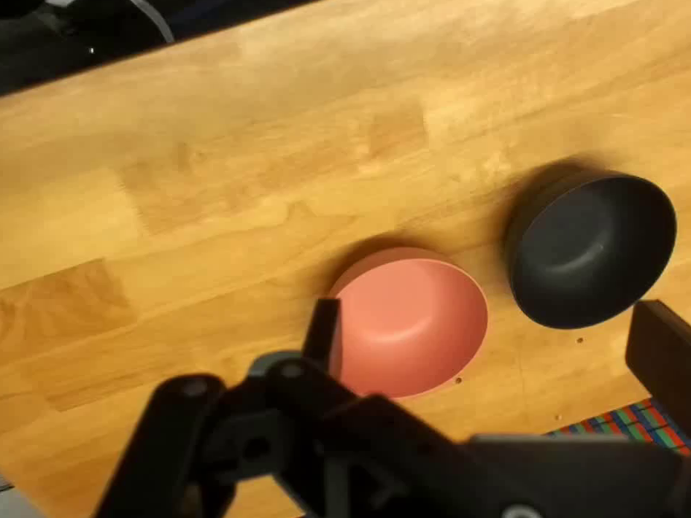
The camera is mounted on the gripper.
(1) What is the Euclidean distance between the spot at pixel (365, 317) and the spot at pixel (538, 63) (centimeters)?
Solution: The distance is about 30.3 centimeters.
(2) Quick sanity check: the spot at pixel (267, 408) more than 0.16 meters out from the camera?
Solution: no
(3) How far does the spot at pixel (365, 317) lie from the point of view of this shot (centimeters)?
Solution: About 58.0 centimeters.
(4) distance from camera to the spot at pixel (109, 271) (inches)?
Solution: Maybe 20.4 inches.
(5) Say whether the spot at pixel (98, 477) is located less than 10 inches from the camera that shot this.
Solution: no
